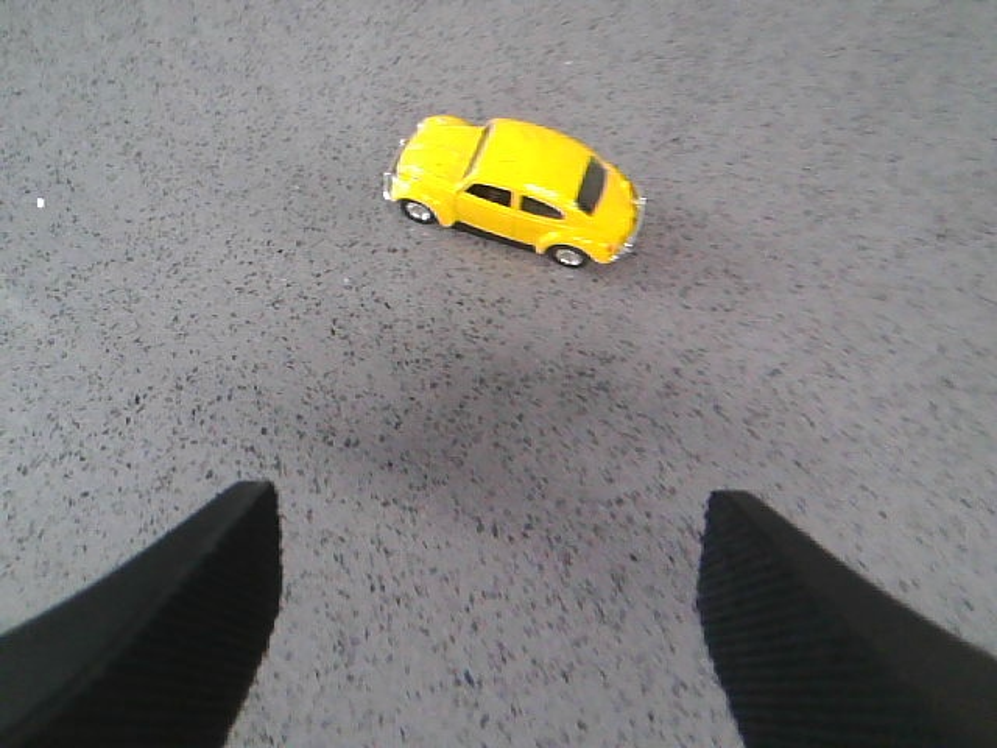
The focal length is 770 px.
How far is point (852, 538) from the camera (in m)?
0.286
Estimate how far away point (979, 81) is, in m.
0.375
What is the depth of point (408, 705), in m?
0.262
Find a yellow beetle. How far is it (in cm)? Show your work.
Pixel: (517, 183)
Endpoints: (398, 150), (641, 221)
Size in pixels = √((641 - 398)² + (221 - 150)²) = 253 px
Real size ≈ 10.8 cm
Depth = focal length · real size / size in pixels = 770 · 10.8 / 253 = 32.9 cm
